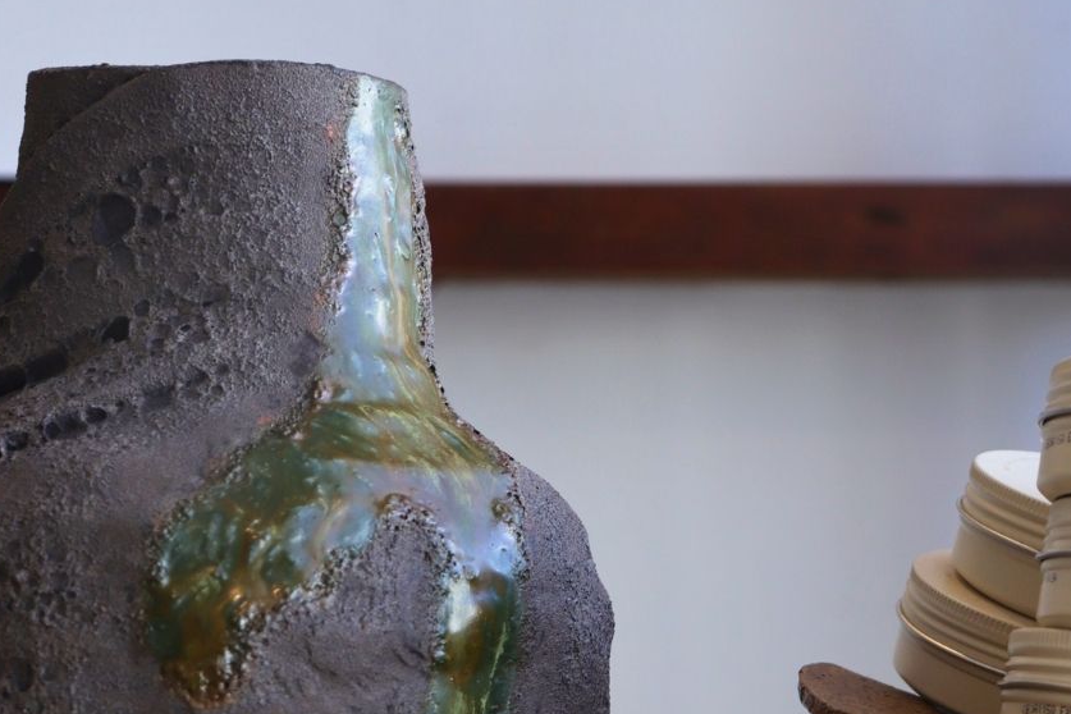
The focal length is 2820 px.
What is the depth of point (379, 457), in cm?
65.2
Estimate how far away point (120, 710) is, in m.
0.630
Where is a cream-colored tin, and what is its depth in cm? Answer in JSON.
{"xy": [952, 641], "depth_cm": 69.9}
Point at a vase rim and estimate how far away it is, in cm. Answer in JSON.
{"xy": [206, 63], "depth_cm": 67.0}
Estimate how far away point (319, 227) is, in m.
0.679
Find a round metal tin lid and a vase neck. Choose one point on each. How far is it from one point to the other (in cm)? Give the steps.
Round metal tin lid: at (955, 612), depth ≈ 69.9 cm
Vase neck: at (378, 255), depth ≈ 68.8 cm
Offset across the image ≈ 16.7 cm
Depth offset = 69.9 - 68.8 = 1.1 cm
Distance = √(offset across the image² + depth offset²) = √(16.7² + 1.1²) = 16.7 cm
